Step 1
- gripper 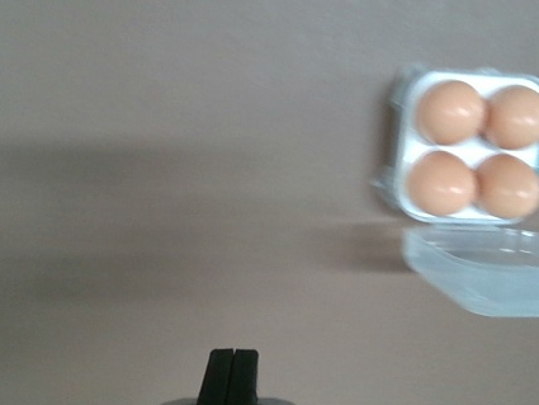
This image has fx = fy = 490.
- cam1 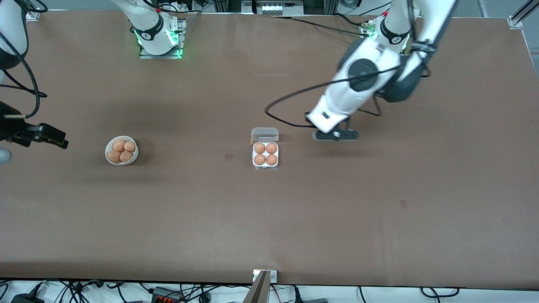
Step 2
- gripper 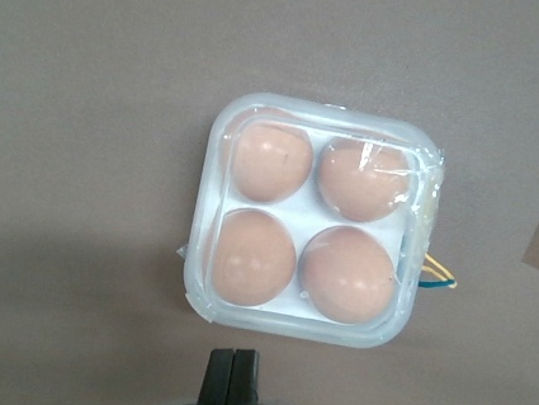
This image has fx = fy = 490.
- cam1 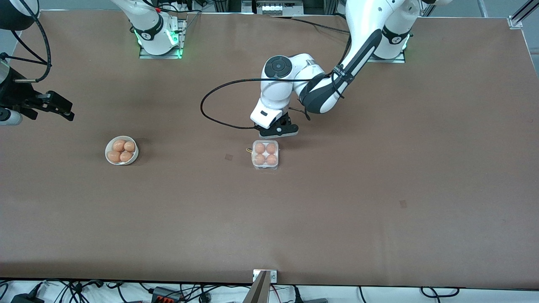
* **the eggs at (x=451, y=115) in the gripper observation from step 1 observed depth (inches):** 11.6
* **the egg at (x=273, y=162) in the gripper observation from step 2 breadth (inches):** 1.4
